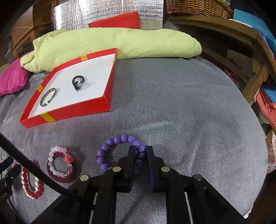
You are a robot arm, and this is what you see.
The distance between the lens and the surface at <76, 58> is 28 centimeters.
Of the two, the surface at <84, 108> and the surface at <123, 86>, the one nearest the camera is the surface at <84, 108>.
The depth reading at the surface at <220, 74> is 28 centimeters.
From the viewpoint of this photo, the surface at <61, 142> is 13 centimeters away.
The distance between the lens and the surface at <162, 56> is 33 centimeters.
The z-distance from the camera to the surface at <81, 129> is 14 centimeters.
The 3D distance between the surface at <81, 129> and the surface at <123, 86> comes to 12 centimeters.
